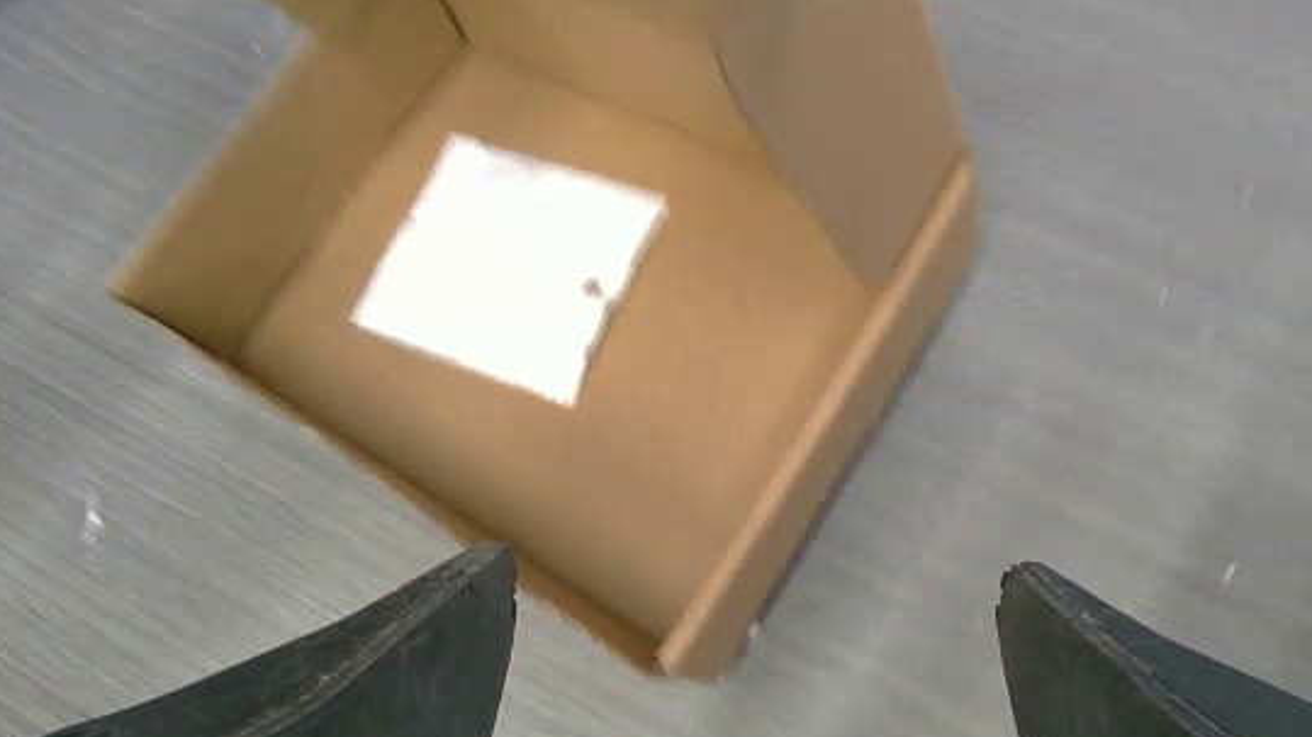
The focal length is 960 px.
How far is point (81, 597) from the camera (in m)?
0.378
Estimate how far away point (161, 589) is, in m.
0.375
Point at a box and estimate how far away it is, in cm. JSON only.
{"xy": [673, 468], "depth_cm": 36.6}
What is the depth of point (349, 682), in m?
0.092
